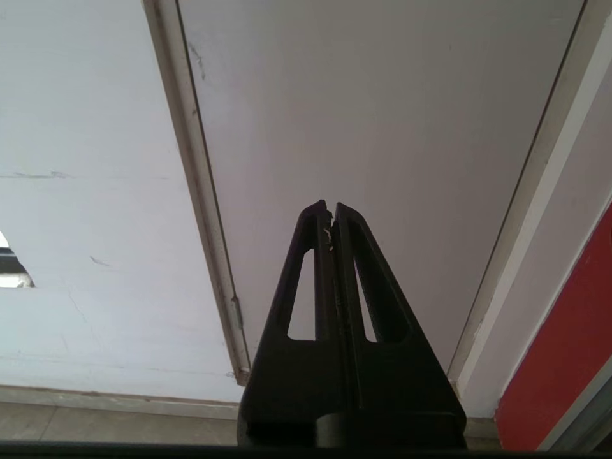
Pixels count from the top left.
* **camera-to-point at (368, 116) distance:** 61.0 centimetres
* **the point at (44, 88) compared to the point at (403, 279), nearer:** the point at (44, 88)
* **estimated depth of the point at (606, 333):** 62.1 centimetres
